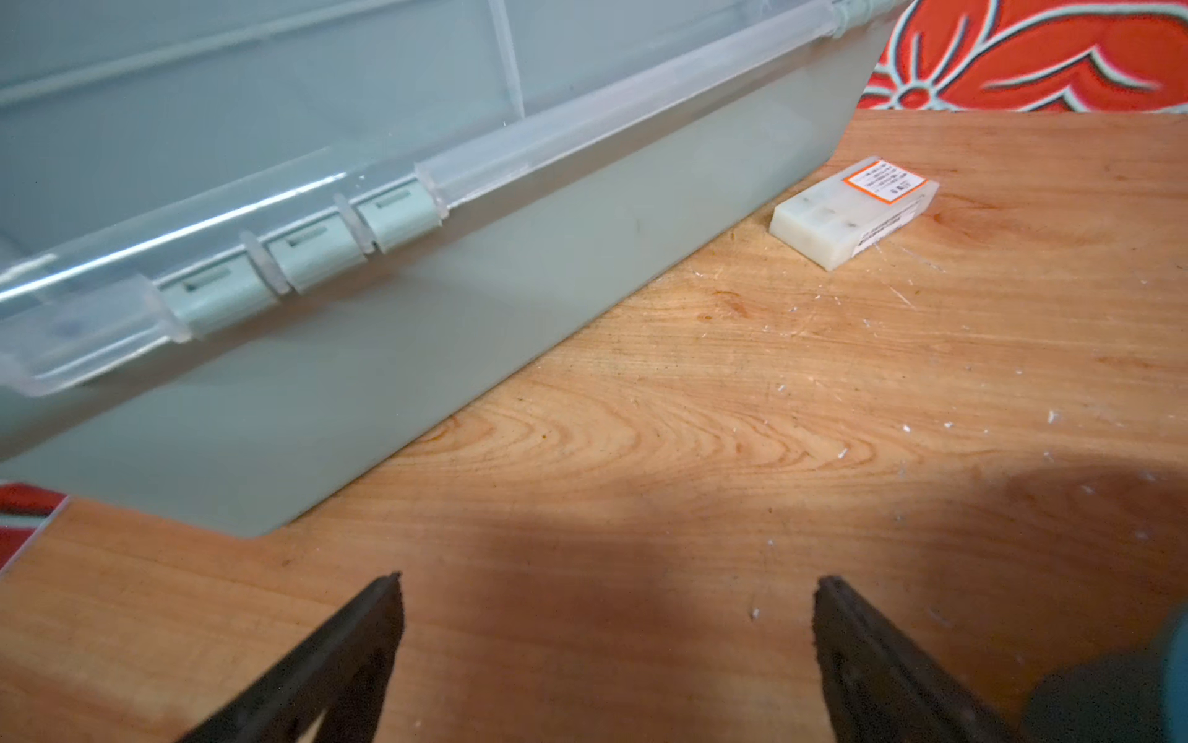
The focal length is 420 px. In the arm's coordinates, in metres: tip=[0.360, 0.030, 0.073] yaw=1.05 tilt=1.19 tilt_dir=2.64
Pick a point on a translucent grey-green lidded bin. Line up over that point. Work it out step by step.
Translucent grey-green lidded bin: at (449, 308)
Where the gripper would land: (607, 643)
Offset right in the image ≈ -0.047 m
Offset up in the image ≈ 0.077 m
Image right, in the arm's axes = (cos(yaw), sin(yaw)) = (cos(1.05), sin(1.05)) = (0.498, 0.867)
Image up, in the arm's axes = (-sin(yaw), cos(yaw)) = (-0.867, 0.498)
Move = offset right * image right + offset up * image up = -0.047 * (0.498, 0.867) + 0.077 * (-0.867, 0.498) = (-0.090, -0.002) m
Goal = tip + move = (0.360, 0.030) + (-0.090, -0.002) = (0.270, 0.028) m
Distance to move = sqrt((-0.090)^2 + (-0.002)^2) = 0.090 m
Lined up to begin with (within 0.02 m)? 0.090 >= 0.02, so no
